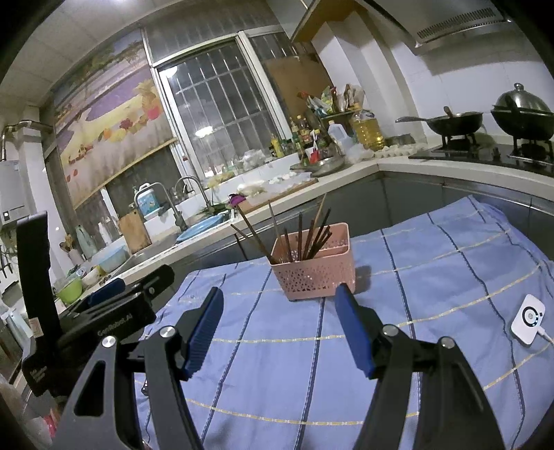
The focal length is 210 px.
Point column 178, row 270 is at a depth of 85.4cm.
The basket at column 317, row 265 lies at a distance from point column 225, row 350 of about 25.5cm.
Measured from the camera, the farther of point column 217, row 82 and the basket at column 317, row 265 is point column 217, row 82.
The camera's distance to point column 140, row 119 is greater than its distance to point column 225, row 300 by 55.4cm.
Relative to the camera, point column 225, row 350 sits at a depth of 38.4cm.
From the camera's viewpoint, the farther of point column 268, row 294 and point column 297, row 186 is point column 297, row 186.
